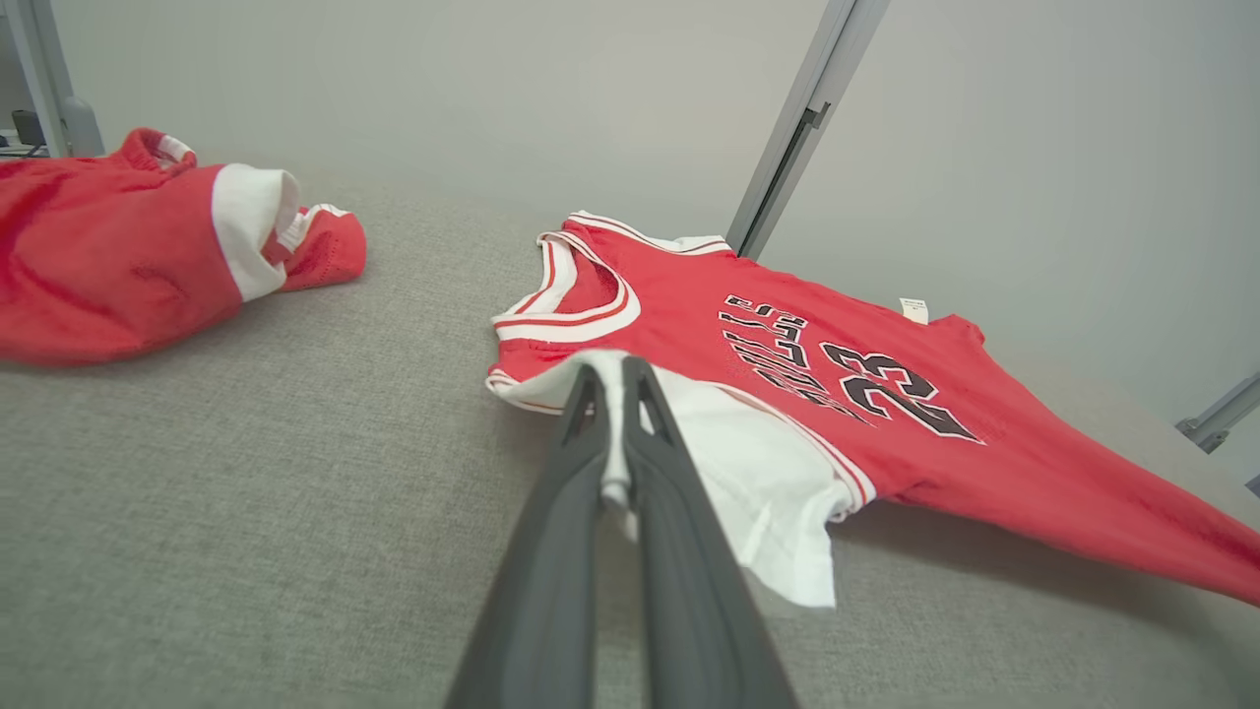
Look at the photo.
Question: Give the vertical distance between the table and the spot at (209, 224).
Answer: 62 mm

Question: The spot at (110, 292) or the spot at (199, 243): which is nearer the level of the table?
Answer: the spot at (110, 292)

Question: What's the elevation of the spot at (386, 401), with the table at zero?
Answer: 0 mm

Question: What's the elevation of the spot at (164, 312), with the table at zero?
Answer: 28 mm

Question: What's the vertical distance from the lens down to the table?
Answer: 182 mm

